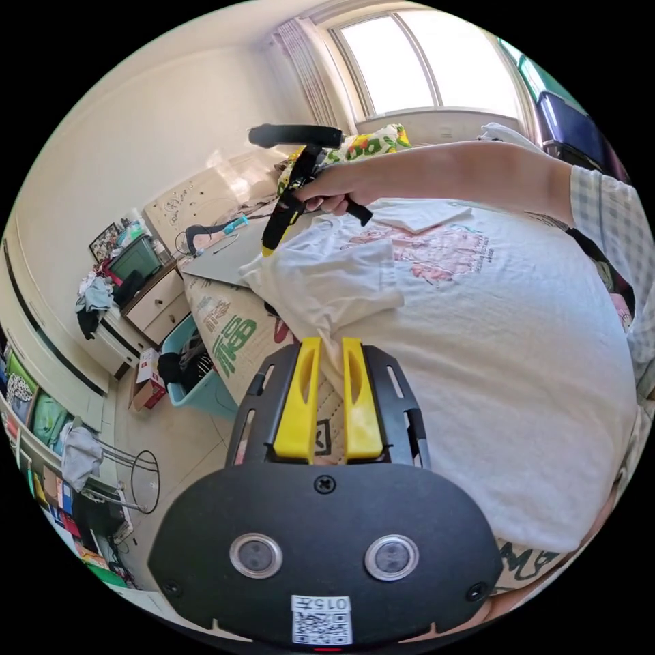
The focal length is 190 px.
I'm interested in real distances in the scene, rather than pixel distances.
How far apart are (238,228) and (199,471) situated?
1.36 metres

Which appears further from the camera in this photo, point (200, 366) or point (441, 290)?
point (200, 366)

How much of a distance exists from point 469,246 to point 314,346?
295mm

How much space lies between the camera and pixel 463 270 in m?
0.20

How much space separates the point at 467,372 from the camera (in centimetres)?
13.4

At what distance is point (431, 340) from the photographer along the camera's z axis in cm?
16.5

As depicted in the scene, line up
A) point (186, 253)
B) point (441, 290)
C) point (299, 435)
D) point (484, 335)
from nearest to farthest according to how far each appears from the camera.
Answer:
point (299, 435) < point (484, 335) < point (441, 290) < point (186, 253)

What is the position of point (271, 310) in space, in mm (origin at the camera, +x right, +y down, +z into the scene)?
(-88, -35, 279)

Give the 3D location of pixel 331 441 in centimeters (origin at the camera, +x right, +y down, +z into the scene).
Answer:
(0.2, 8.8, 14.2)

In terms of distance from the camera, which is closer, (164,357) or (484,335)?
(484,335)

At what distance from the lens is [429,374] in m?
0.15

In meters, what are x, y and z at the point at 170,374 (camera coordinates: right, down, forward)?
(-0.637, 0.160, 0.600)

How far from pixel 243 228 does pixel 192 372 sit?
2.656 feet

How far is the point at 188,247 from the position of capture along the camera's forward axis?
101.2 cm

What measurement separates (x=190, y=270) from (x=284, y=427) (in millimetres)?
994

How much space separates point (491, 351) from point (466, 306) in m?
0.06

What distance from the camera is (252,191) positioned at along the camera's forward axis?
155.1 cm

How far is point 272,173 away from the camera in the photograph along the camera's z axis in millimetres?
1607

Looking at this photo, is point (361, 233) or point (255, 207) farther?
point (255, 207)

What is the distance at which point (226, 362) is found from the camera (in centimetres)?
26.4

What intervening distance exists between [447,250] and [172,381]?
934 mm

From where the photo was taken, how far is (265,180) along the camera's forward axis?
1.59 m

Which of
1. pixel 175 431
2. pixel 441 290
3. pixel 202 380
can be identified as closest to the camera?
pixel 441 290
